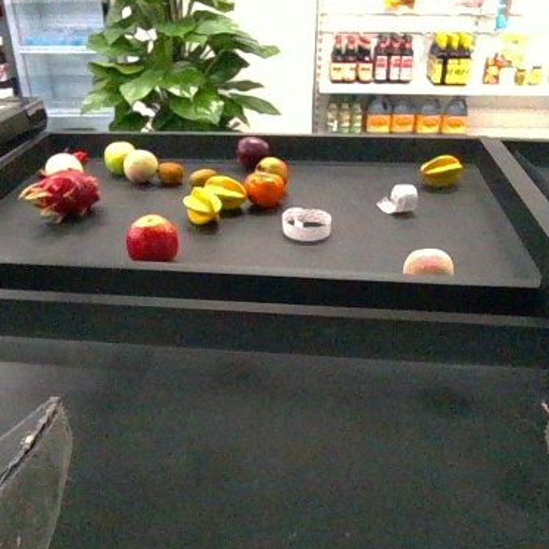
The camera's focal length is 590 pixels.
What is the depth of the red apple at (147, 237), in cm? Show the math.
Real span ≈ 8.8 cm
Edges: (127, 237), (177, 237)
Apparent span = 177 − 127 = 50 px
Distance = focal length × real span ÷ apparent span = 590 × 8.8 ÷ 50 = 103.8 cm
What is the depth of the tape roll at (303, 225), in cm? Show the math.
Real span ≈ 9.3 cm
Edges: (283, 224), (330, 224)
Apparent span = 330 − 283 = 47 px
Distance = focal length × real span ÷ apparent span = 590 × 9.3 ÷ 47 = 116.7 cm
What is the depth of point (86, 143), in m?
1.586
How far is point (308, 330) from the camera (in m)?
0.813
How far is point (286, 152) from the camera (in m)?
1.537
